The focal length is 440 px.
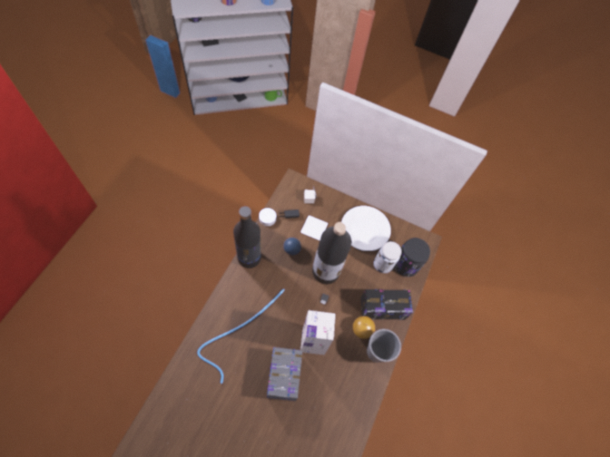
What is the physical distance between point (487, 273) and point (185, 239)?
5.631 feet

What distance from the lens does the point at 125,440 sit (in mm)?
1149

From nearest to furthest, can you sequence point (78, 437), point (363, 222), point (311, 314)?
point (311, 314) < point (363, 222) < point (78, 437)

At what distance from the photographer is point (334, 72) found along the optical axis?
259.7cm

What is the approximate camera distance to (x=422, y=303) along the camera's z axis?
2382 mm

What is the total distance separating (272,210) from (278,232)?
75mm

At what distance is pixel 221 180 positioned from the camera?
103.79 inches

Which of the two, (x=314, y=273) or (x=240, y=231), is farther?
(x=314, y=273)

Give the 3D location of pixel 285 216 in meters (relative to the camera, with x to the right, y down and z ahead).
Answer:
(-0.064, -0.041, 1.461)

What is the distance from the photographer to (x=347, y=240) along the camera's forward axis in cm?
116.6

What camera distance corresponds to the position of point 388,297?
4.244ft

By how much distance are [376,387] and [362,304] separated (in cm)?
24.1

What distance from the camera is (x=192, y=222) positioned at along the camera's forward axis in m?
2.497

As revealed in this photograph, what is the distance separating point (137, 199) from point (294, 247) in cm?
150.0

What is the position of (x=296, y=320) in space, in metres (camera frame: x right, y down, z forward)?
(-0.025, 0.277, 1.324)

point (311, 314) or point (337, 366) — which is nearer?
point (311, 314)

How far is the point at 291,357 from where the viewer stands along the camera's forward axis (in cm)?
120.6

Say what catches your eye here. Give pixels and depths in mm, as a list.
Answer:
- jar [388, 257]: 1314 mm
- bottle [247, 239]: 1214 mm
- cup [383, 346]: 1304 mm
- box [284, 374]: 1185 mm
